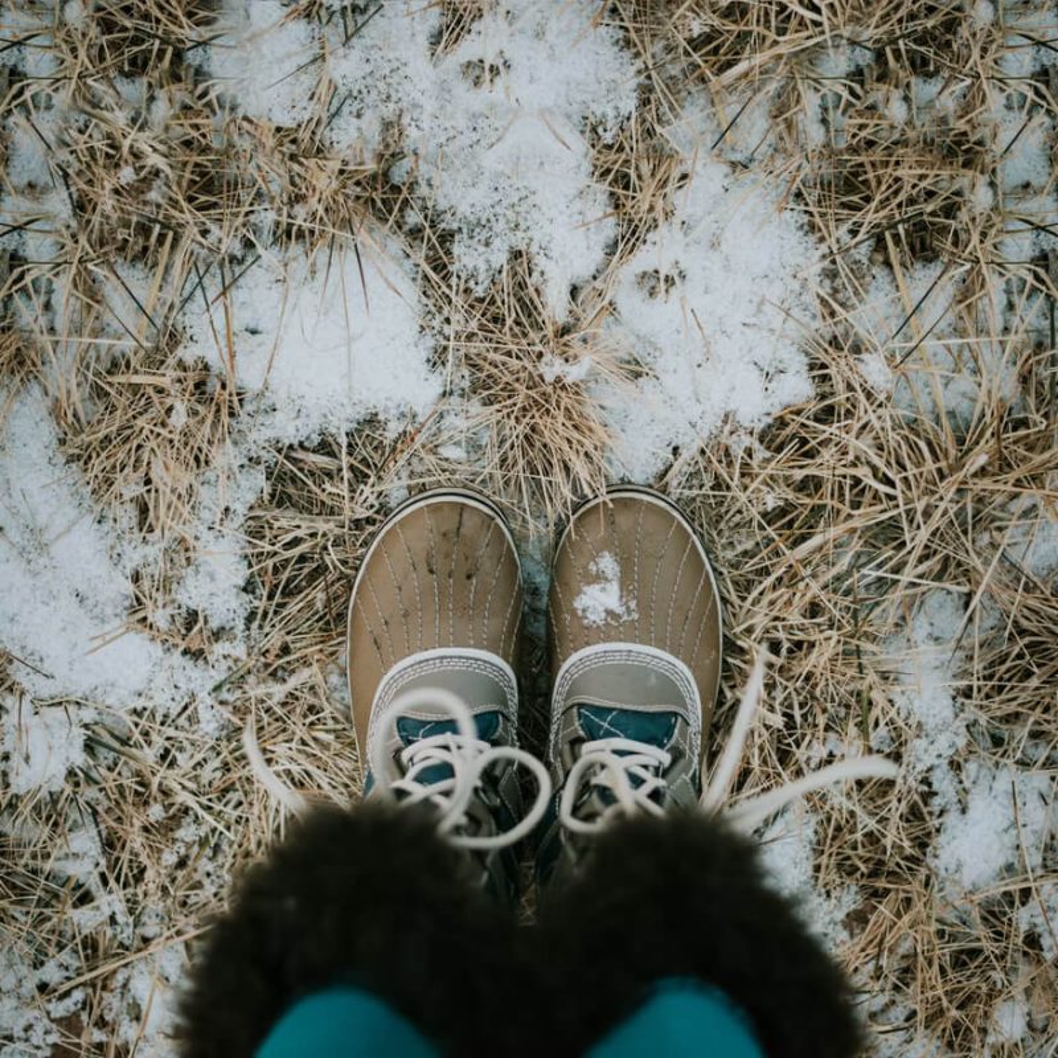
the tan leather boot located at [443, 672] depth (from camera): 72cm
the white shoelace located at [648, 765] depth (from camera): 71cm
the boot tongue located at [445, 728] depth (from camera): 71cm
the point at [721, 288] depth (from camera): 71cm
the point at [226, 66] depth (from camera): 70cm
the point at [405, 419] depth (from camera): 72cm
